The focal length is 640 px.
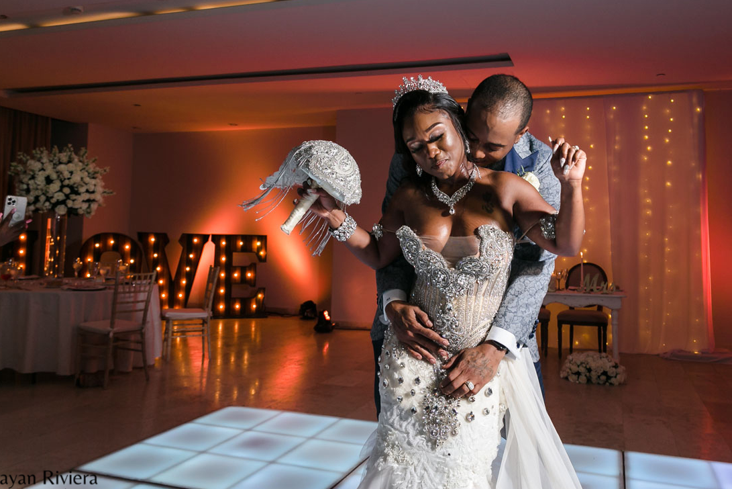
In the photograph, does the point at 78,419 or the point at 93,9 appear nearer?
the point at 78,419

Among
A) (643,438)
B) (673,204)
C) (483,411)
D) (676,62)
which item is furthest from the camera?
(673,204)

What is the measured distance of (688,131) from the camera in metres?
7.87

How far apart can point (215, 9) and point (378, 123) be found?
4.16 metres

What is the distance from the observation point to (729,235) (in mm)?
8149

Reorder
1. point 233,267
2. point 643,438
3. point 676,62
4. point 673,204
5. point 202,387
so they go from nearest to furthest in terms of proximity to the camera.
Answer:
point 643,438
point 202,387
point 676,62
point 673,204
point 233,267

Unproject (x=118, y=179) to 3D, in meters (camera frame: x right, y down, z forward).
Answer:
(-4.57, -1.21, 11.78)

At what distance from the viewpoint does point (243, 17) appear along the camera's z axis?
5640 mm

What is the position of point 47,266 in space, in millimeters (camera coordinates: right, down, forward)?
(-3311, 227, 6658)

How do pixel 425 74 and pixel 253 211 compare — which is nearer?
pixel 425 74

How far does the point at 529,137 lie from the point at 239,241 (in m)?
8.94

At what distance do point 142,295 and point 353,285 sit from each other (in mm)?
3871

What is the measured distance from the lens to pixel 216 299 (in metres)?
10.5

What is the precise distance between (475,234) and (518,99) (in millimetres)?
389

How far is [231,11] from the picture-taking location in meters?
5.50

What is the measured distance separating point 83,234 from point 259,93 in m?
4.68

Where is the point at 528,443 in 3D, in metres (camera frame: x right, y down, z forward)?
(0.48, 0.58, 1.86)

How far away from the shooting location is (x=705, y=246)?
7821 millimetres

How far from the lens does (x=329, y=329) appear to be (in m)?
9.19

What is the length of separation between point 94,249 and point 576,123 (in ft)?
26.6

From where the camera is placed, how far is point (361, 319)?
31.5 feet

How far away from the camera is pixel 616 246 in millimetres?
8140

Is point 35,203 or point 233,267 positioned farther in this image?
point 233,267
